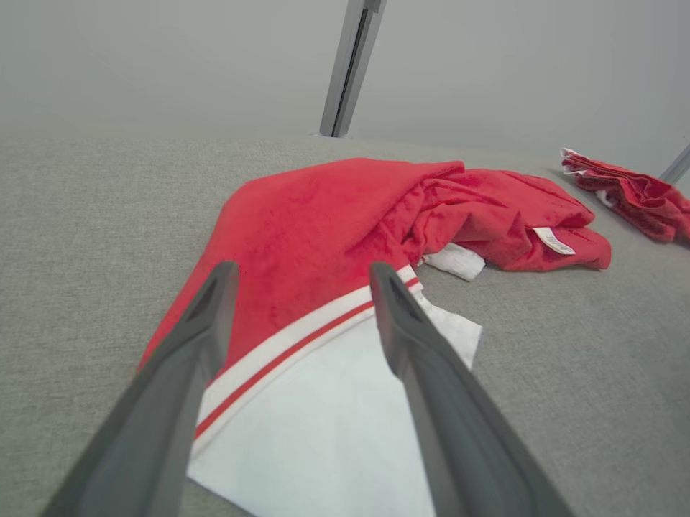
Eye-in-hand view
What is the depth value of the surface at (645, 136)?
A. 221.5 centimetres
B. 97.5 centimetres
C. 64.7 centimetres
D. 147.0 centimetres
B. 97.5 centimetres
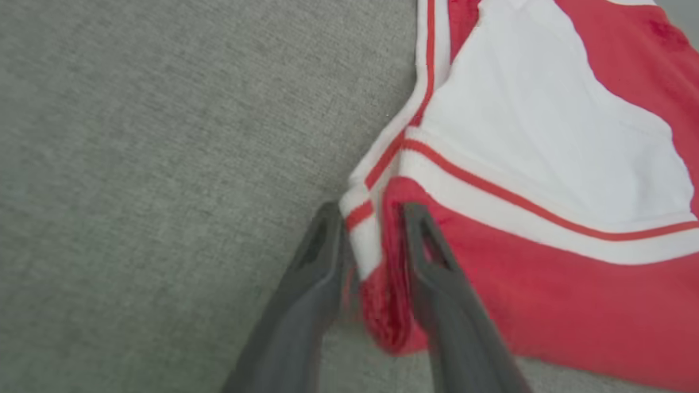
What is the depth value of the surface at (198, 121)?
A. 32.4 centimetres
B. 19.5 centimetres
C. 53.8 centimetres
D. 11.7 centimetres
D. 11.7 centimetres
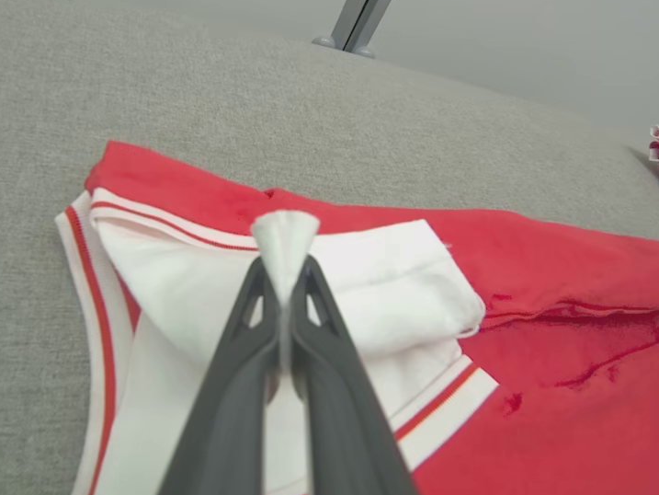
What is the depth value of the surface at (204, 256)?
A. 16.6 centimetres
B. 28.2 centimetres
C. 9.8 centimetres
A. 16.6 centimetres
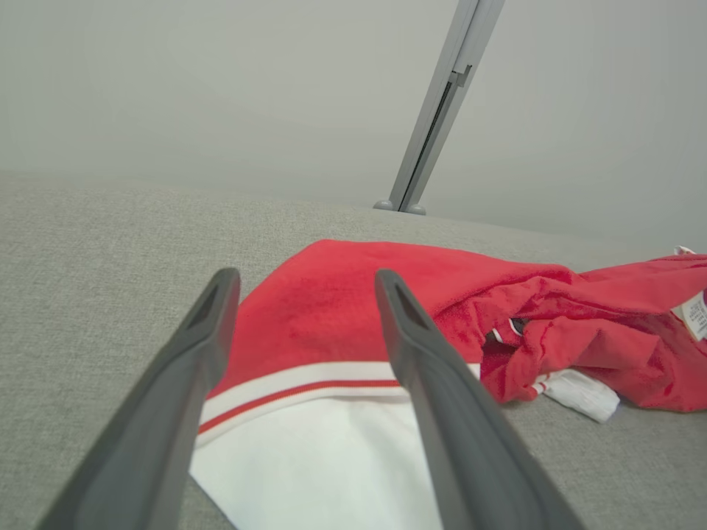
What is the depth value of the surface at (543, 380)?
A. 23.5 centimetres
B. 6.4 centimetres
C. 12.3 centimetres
A. 23.5 centimetres
